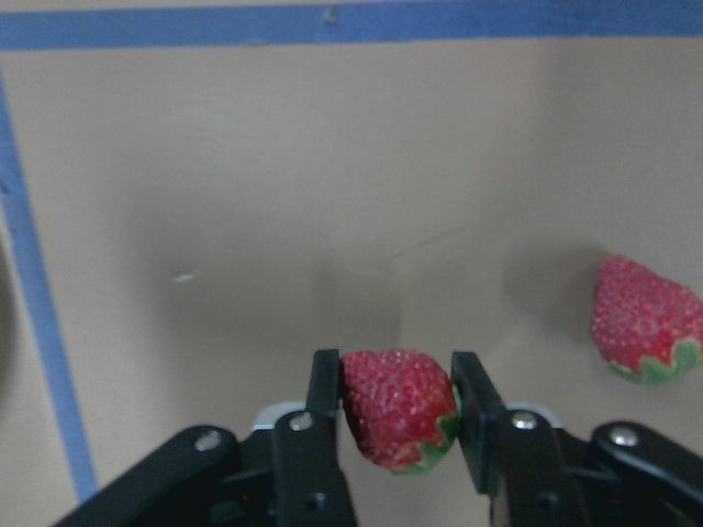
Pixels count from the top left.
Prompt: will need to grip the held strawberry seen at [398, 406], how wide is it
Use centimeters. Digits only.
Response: 3.1

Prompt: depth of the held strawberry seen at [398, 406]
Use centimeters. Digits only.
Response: 13.2

